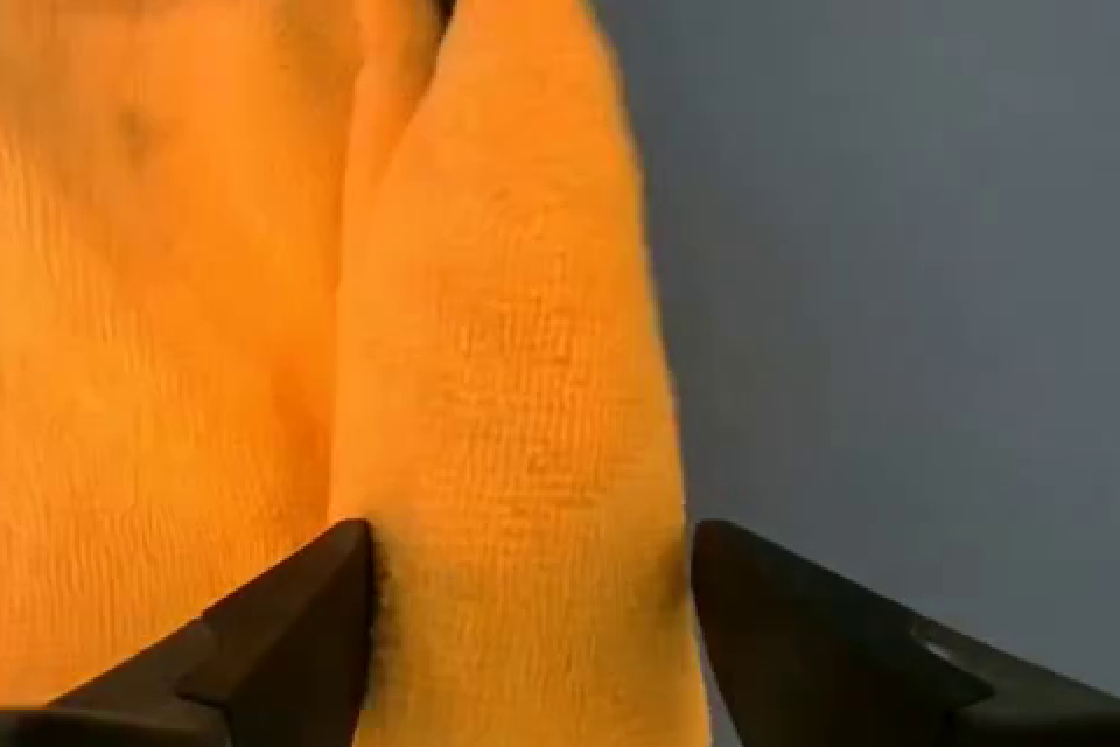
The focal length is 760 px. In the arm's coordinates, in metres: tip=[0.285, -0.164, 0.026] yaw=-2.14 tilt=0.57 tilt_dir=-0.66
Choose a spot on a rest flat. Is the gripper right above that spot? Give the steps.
Rest flat: at (15, 351)
Where the gripper would land: (533, 559)
Offset right in the image ≈ -0.087 m
Offset up in the image ≈ 0.036 m
Image right, in the arm's axes = (cos(yaw), sin(yaw)) = (cos(-2.14), sin(-2.14)) = (-0.539, -0.842)
Image up, in the arm's axes = (-sin(yaw), cos(yaw)) = (0.842, -0.539)
Move = offset right × image right + offset up × image up = -0.087 × (-0.539, -0.842) + 0.036 × (0.842, -0.539) = (0.077, 0.054) m
Goal = tip + move = (0.285, -0.164) + (0.077, 0.054) = (0.362, -0.110) m
Distance to move = √(0.077² + 0.054²) = 0.094 m
Lined up (within 0.02 m)? 0.094 ≥ 0.02, so no
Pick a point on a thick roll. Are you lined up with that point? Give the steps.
Thick roll: at (514, 468)
Where the gripper would land: (533, 559)
Offset right in the image ≈ -0.003 m
Offset up in the image ≈ 0.012 m
Image right, in the arm's axes = (cos(yaw), sin(yaw)) = (cos(-2.14), sin(-2.14)) = (-0.539, -0.842)
Image up, in the arm's axes = (-sin(yaw), cos(yaw)) = (0.842, -0.539)
Move = offset right × image right + offset up × image up = -0.003 × (-0.539, -0.842) + 0.012 × (0.842, -0.539) = (0.012, -0.004) m
Goal = tip + move = (0.285, -0.164) + (0.012, -0.004) = (0.297, -0.168) m
Distance to move = √(0.012² + (-0.004)²) = 0.013 m
Lined up (within 0.02 m)? 0.013 < 0.02, so yes
